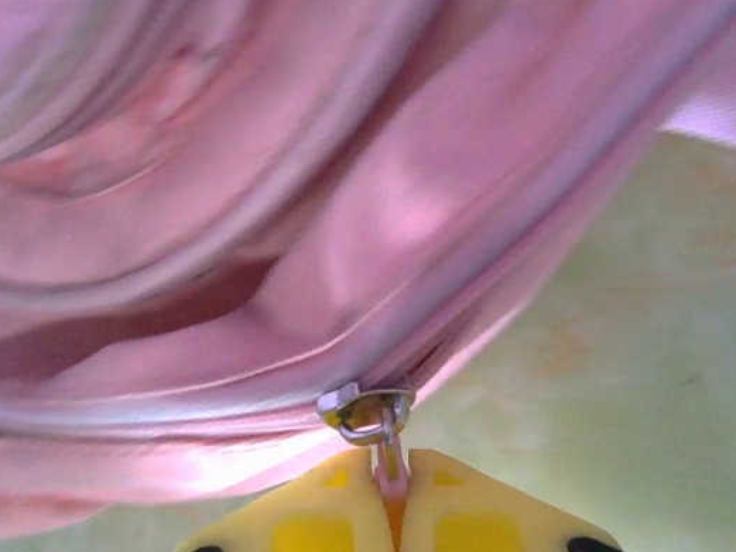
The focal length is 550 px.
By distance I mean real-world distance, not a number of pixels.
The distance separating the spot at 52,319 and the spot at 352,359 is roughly three inches.
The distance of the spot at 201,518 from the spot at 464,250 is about five inches.
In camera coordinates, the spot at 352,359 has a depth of four inches.
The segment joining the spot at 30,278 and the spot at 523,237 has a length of five inches.
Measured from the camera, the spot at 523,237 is four inches away.
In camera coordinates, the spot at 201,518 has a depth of seven inches.
